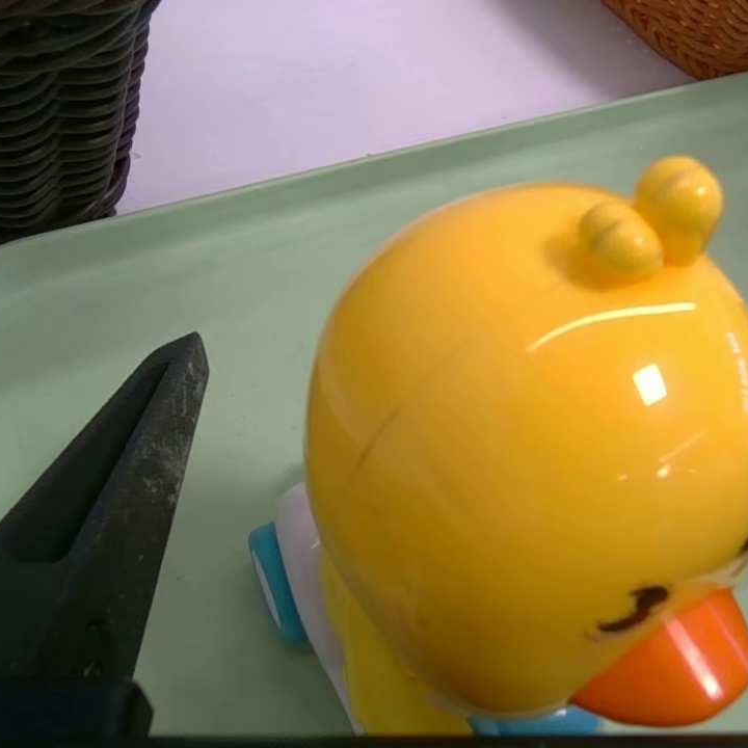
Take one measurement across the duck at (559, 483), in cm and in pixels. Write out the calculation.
True size ≈ 4.6 cm
Edges: (464, 200), (618, 658)
Size in pixels = √((618 − 464)² + (658 − 200)²) = 483 px
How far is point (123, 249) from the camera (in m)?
0.203
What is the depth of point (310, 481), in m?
0.075
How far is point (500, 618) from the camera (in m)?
0.059
